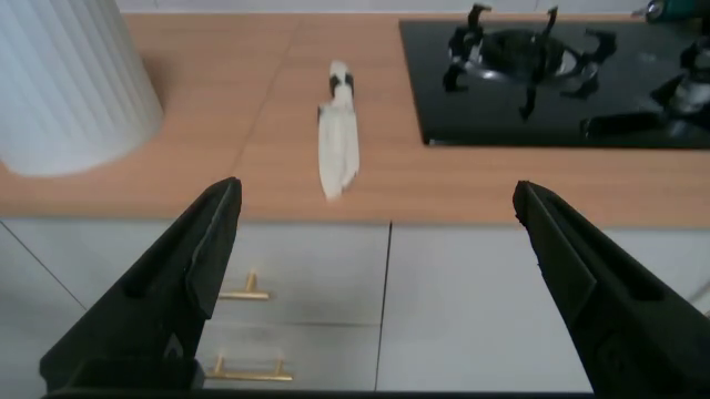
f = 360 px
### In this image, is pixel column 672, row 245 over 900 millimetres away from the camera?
no

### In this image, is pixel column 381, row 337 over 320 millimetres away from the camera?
yes

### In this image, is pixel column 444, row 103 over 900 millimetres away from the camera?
no

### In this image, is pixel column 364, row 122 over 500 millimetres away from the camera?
no

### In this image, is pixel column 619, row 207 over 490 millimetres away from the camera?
no

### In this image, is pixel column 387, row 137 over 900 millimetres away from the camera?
no

